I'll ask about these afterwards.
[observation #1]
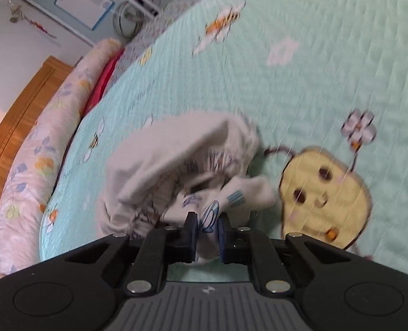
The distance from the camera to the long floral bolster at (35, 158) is 82 cm.
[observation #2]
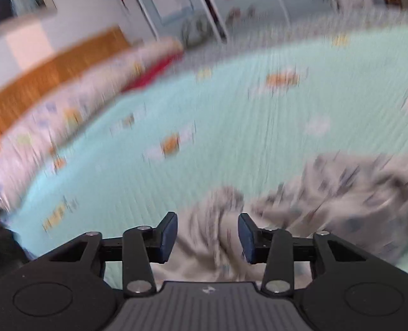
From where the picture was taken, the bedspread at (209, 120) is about 59 cm away.
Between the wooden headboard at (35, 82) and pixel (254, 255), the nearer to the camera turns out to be pixel (254, 255).
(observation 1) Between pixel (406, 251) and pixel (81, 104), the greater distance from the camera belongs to pixel (81, 104).
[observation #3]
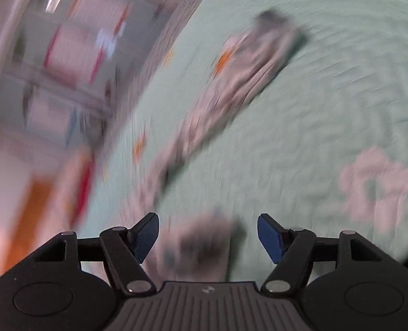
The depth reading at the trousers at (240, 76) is 30 cm.
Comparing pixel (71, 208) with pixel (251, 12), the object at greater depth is pixel (71, 208).
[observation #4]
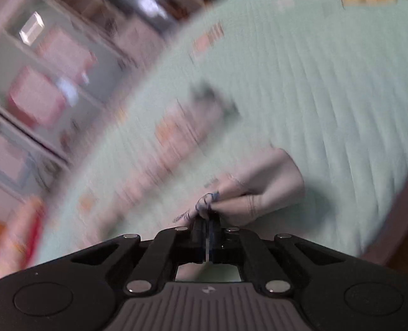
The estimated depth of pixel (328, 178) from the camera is 15 cm.
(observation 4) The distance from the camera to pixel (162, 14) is 266 cm.
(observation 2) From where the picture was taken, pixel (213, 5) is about 209 cm away.
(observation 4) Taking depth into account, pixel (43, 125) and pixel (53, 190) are 77 cm apart.
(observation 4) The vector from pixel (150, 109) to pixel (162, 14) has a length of 282 cm.
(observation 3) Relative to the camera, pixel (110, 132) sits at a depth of 140 cm.
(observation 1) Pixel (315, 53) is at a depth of 24 cm.
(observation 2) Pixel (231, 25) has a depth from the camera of 218 cm.
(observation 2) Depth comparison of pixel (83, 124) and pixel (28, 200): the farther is pixel (83, 124).
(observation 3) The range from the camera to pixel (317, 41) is 19 cm.
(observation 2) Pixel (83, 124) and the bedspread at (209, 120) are 79 cm apart.
